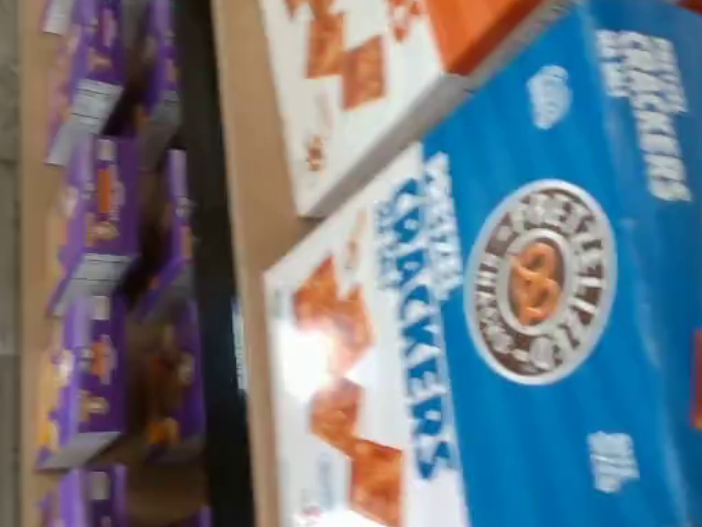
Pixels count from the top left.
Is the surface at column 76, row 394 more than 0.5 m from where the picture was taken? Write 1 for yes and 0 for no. 1
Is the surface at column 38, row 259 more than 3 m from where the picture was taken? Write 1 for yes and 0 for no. 0
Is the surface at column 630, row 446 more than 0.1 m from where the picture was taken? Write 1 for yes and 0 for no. 1
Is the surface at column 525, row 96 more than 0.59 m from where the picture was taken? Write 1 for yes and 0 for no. 0
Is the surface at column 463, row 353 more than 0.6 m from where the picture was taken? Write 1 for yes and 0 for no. 0
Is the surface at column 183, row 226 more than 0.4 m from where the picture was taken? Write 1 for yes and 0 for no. 1
